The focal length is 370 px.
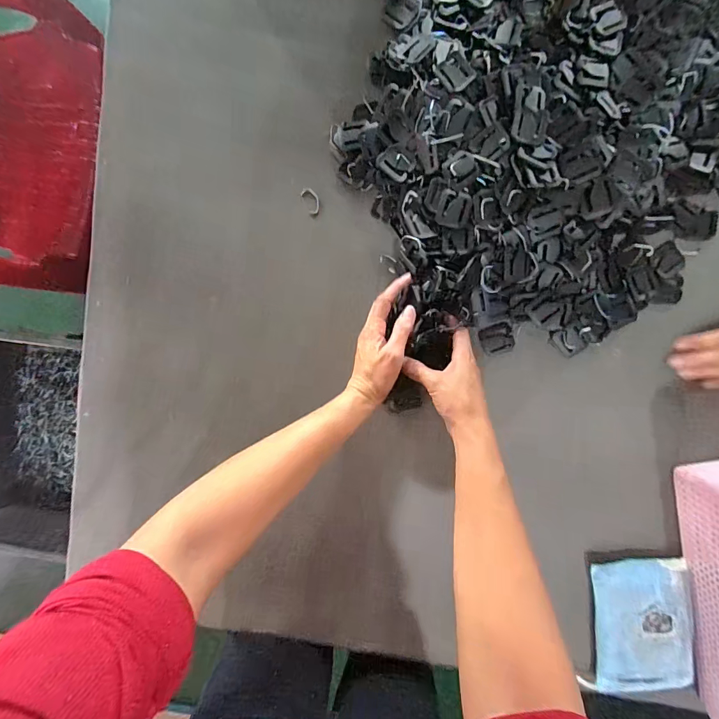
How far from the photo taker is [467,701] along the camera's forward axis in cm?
27.4

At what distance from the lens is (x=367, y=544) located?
1.588 feet

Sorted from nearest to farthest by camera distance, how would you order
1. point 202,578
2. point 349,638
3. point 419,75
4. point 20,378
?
point 202,578 < point 419,75 < point 349,638 < point 20,378

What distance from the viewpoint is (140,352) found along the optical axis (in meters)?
0.478

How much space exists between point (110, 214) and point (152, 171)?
80 mm

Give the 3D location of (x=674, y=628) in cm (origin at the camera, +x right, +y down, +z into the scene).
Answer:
(38.3, 32.6, 45.4)

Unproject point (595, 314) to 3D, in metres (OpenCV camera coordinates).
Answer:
(0.279, -0.053, 0.442)

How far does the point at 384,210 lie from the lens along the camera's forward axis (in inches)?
17.90

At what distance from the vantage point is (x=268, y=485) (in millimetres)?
309

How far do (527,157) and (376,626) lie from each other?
0.572m

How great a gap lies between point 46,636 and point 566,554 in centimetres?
52.8

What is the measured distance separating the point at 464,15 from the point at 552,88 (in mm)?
133

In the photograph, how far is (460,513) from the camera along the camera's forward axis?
0.335m

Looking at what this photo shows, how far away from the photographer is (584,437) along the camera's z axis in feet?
1.539

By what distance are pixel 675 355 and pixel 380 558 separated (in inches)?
17.36

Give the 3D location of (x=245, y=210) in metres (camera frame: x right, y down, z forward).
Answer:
(-0.141, -0.185, 0.463)

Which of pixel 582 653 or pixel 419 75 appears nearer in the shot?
pixel 419 75

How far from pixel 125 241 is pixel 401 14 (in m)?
0.430

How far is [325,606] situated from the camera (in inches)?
18.65

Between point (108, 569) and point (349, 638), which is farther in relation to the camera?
point (349, 638)

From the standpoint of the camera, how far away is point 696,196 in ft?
1.427

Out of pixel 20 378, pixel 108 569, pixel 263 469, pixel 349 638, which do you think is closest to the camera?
pixel 108 569
